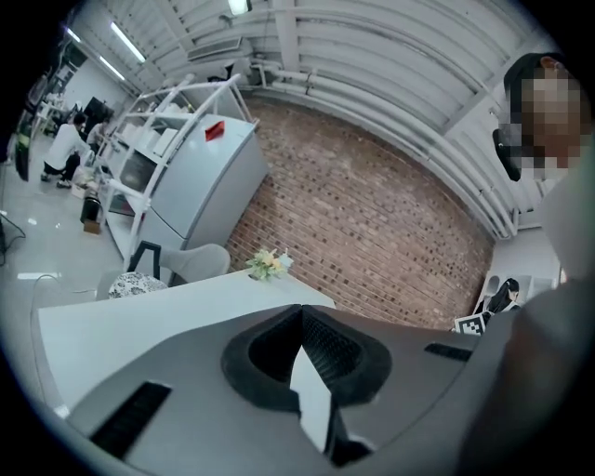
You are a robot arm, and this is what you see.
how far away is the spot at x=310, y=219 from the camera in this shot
4.3 feet
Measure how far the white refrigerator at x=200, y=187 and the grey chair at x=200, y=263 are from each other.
1.5 feet
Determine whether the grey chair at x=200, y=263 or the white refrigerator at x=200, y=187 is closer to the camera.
The grey chair
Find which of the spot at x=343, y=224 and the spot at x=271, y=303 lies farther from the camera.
The spot at x=343, y=224
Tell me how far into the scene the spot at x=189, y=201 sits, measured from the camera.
2.4 feet
